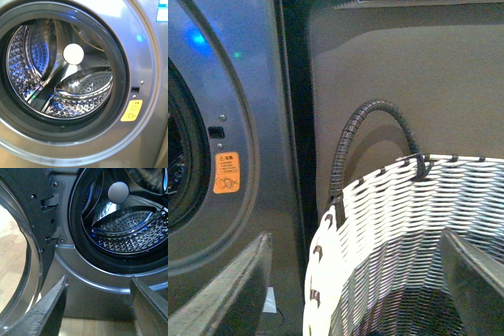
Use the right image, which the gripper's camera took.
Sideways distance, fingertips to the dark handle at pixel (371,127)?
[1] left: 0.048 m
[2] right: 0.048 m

2

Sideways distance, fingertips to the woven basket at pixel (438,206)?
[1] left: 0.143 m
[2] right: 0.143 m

2

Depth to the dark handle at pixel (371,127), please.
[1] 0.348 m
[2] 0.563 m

1

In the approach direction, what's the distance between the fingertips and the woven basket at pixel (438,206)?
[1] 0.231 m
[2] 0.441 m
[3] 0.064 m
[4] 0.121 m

1

